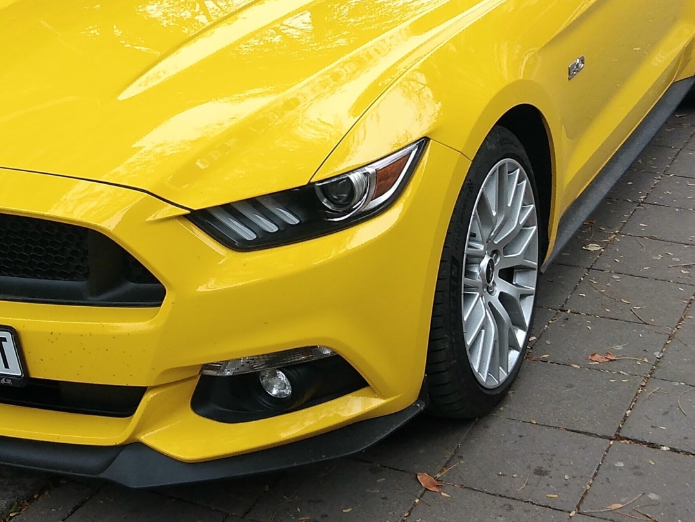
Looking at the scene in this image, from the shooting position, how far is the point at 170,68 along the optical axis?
3137 mm

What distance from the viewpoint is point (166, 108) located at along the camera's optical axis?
2948mm

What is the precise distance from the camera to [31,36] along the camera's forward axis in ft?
11.4

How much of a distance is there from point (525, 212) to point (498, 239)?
0.16 metres

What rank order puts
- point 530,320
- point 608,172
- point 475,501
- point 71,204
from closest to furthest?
1. point 71,204
2. point 475,501
3. point 530,320
4. point 608,172

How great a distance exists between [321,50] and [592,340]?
136 centimetres

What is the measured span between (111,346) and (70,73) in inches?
31.1

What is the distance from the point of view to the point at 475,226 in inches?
132

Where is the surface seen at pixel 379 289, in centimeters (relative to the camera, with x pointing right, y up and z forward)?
(7, -6, 294)

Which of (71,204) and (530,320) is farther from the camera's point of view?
(530,320)

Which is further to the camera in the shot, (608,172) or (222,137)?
(608,172)

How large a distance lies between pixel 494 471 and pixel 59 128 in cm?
137

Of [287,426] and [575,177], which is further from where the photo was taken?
[575,177]

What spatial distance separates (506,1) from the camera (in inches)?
140

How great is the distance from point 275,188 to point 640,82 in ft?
7.62

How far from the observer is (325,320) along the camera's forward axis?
9.41 feet

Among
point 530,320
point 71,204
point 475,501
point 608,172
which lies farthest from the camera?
point 608,172

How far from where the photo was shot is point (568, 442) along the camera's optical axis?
3.46m

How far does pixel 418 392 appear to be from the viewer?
3.18 m

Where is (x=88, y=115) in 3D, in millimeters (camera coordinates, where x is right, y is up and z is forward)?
(-596, 333, 2938)

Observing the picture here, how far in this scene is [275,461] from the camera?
293 centimetres

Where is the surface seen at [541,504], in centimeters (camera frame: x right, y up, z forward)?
(46, -57, 320)

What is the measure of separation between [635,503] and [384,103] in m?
1.12
